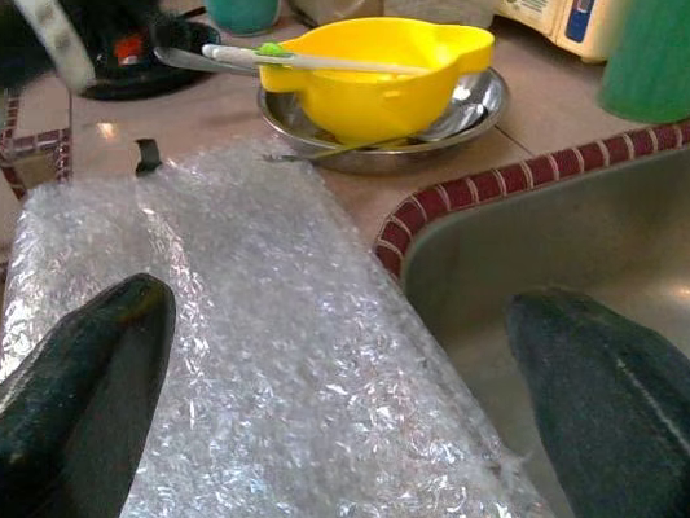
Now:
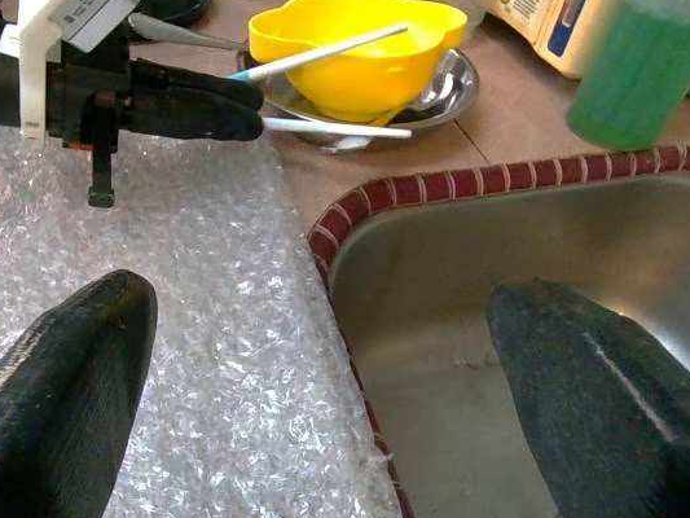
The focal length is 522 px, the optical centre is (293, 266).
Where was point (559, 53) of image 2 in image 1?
[580, 39]
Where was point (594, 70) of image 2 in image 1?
[622, 49]
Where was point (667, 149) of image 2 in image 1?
out of view
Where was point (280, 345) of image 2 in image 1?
[377, 361]
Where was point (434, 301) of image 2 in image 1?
[495, 302]
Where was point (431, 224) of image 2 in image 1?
[486, 224]
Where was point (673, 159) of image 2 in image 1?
out of view
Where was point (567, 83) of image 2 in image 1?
[593, 67]
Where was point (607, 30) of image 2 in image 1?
[629, 8]
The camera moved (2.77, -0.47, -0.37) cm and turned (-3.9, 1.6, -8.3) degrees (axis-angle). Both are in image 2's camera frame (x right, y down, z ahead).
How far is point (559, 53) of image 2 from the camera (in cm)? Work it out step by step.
In image 1: (580, 39)
Lens distortion: small
With the camera's turn undone = (580, 39) rotated by (3.9, -1.6, 8.3) degrees = (602, 44)
Disparity in x = 602 − 559 = 43 px
Pixels from centre = 602 − 293 = 309 px
Depth = (focal length × move right − pixels from centre × move ahead) / disparity = (522 × 2.77 − 309 × (-0.37)) / 43 = (1445.94 − (-114.33)) / 43 = 1560.27 / 43 = 36.3 cm
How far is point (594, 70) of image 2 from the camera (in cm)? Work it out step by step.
In image 1: (622, 49)
Lens distortion: small
With the camera's turn undone = (622, 49) rotated by (3.9, -1.6, 8.3) degrees = (641, 61)
Disparity in x = 641 − 594 = 47 px
Pixels from centre = 641 − 293 = 348 px
Depth = (focal length × move right − pixels from centre × move ahead) / disparity = (522 × 2.77 − 348 × (-0.37)) / 47 = (1445.94 − (-128.76)) / 47 = 1574.7 / 47 = 33.5 cm
